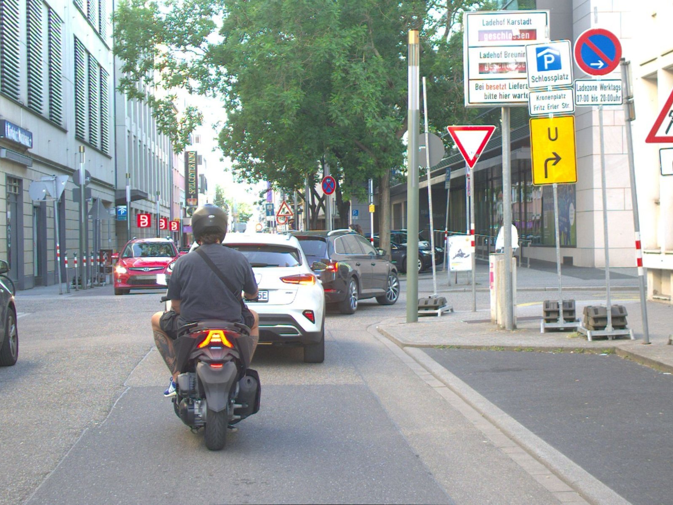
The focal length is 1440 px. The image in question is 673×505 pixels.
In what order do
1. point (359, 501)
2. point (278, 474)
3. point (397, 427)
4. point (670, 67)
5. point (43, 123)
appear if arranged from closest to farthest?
point (359, 501), point (278, 474), point (397, 427), point (670, 67), point (43, 123)

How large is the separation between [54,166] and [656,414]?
3859cm

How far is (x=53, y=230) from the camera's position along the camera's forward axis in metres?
49.1

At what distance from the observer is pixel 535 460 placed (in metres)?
9.86

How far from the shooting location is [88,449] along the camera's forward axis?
10112 mm

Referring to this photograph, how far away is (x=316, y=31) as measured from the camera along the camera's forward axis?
38.3 metres

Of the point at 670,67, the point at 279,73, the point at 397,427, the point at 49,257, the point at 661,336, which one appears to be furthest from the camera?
the point at 49,257

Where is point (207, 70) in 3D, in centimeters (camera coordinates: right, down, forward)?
(-371, -520, 4147)

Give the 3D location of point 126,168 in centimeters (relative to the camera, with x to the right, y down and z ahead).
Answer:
(-1061, -418, 7266)

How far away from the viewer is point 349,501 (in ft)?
27.2

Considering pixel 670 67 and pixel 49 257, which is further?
pixel 49 257

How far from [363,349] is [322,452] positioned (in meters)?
8.60

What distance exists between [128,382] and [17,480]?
18.5 ft

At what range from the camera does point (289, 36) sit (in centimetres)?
3792

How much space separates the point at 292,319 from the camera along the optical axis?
15.6 m

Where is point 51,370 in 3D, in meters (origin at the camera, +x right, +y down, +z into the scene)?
(-3.17, 1.29, 15.96)

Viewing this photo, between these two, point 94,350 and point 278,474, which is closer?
point 278,474

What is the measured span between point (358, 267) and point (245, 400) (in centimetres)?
1517

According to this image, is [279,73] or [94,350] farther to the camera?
[279,73]

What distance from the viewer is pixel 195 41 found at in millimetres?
42735

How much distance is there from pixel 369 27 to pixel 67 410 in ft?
92.4

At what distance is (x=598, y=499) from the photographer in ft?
27.2

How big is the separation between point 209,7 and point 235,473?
33.1 m
